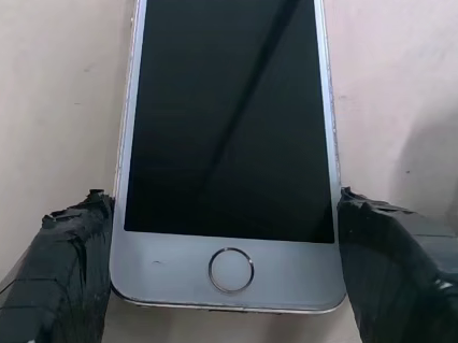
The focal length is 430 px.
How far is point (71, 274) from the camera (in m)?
0.066
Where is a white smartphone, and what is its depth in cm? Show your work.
Location: (252, 161)
Opposite edges: (125, 112), (332, 121)
Apparent size = sqrt((332 - 125)^2 + (121 - 112)^2) = 207 px
True size: about 5.5 cm
Distance = focal length * true size / apparent size = 430 * 5.5 / 207 = 11.4 cm
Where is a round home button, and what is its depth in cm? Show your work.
Location: (230, 269)
Opposite edges: (209, 270), (254, 270)
Apparent size = 254 - 209 = 45 px
True size: about 1.0 cm
Distance = focal length * true size / apparent size = 430 * 1.0 / 45 = 9.6 cm
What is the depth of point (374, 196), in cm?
10.8
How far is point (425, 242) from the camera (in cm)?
6.8
